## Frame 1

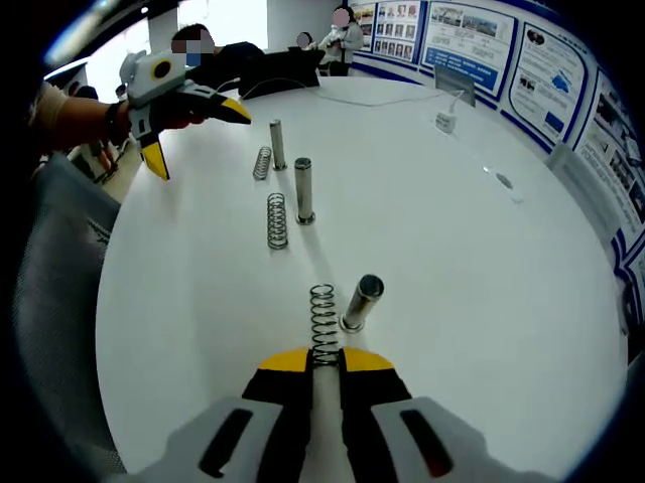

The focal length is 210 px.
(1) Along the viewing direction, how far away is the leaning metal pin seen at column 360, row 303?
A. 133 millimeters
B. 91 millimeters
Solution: B. 91 millimeters
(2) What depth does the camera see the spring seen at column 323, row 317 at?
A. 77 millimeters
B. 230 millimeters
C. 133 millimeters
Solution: C. 133 millimeters
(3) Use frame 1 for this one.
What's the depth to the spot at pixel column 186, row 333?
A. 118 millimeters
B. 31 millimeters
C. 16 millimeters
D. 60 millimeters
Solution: A. 118 millimeters
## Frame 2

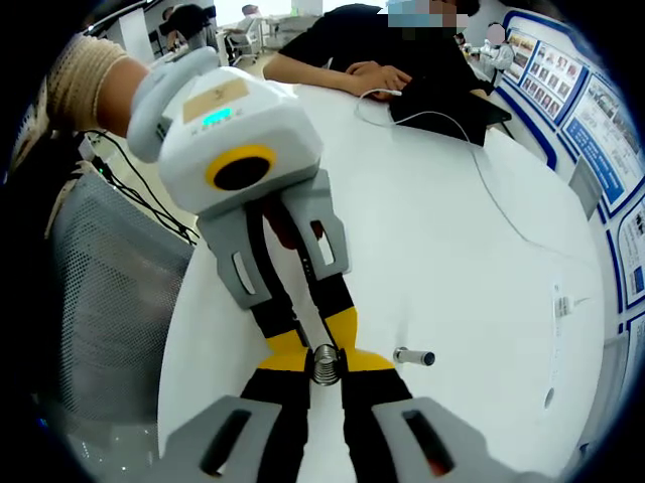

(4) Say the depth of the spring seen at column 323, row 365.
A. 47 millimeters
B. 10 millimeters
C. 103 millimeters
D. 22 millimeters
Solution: C. 103 millimeters
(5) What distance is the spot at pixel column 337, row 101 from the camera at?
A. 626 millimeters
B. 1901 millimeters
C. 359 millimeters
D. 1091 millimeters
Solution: C. 359 millimeters
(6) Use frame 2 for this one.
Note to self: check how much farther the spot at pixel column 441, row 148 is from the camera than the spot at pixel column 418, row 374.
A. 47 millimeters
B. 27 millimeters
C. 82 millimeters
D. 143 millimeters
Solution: D. 143 millimeters
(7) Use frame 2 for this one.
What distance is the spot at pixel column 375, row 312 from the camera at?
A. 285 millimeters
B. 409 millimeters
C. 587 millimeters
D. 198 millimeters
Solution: D. 198 millimeters
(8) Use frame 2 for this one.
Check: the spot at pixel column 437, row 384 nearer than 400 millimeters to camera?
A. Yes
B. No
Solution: A. Yes
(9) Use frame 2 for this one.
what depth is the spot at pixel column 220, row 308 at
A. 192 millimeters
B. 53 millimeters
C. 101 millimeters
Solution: A. 192 millimeters
